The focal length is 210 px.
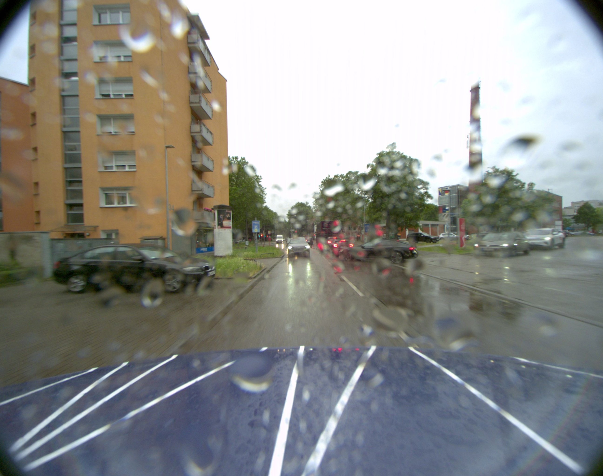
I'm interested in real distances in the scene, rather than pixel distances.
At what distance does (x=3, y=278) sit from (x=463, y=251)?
2488 centimetres

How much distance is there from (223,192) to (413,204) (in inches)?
870

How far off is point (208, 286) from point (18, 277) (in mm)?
6942

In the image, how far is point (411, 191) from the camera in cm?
1532

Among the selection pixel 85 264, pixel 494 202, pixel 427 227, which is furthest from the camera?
pixel 427 227

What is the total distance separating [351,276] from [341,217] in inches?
1483

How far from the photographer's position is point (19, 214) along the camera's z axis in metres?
16.7

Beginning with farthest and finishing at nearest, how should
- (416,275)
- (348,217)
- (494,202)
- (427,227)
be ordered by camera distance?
(427,227) > (348,217) > (494,202) > (416,275)

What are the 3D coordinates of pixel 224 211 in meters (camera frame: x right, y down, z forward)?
(-5.99, -2.22, 16.25)

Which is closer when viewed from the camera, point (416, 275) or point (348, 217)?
point (416, 275)

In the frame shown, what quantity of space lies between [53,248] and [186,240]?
10.3 metres

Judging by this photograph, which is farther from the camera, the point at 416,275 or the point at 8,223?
the point at 8,223

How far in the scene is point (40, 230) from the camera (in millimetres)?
17094

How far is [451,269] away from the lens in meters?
10.1

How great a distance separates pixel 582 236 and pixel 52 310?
296ft

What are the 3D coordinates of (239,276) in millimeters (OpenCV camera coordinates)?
(-2582, 1452, 8607)

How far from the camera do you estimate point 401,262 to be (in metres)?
11.8

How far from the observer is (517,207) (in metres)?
23.5

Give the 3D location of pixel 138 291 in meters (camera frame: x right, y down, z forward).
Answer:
(-4.65, 1.44, 6.00)

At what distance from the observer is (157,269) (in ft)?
19.6

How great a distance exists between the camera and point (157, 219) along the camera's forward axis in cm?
1619

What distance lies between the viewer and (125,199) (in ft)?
55.0

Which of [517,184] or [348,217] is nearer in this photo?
[517,184]
